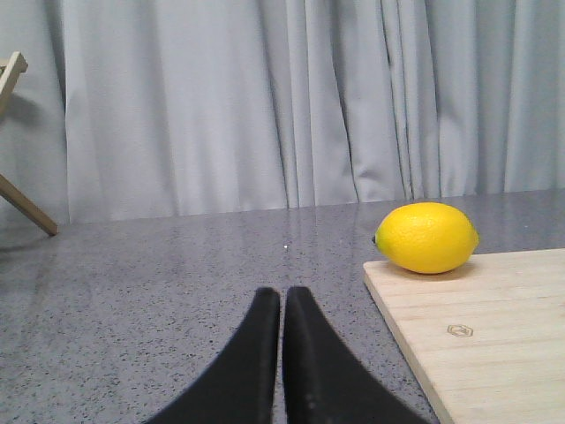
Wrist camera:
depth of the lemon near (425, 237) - 38 centimetres
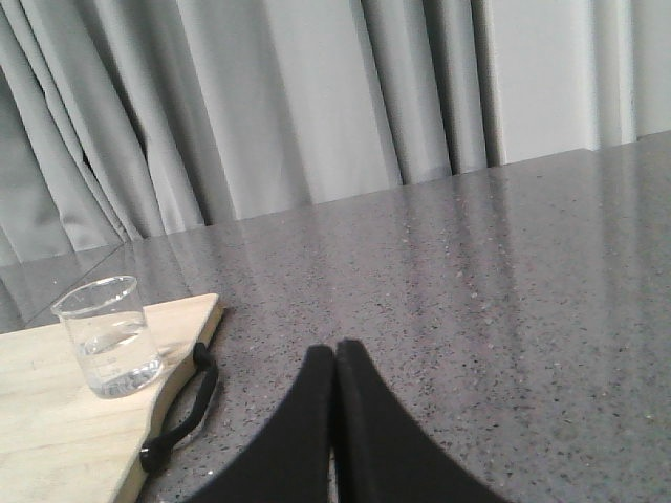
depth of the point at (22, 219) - 75 centimetres
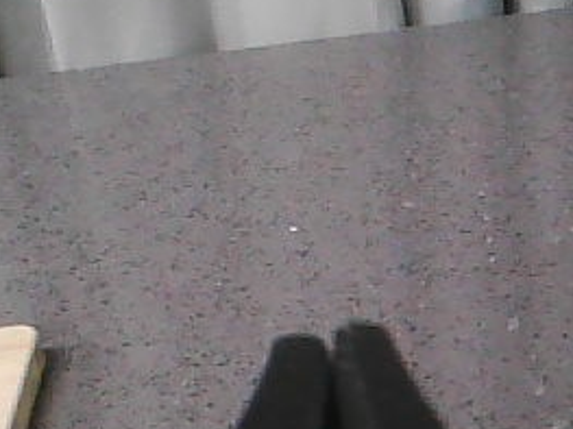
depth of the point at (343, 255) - 52 centimetres
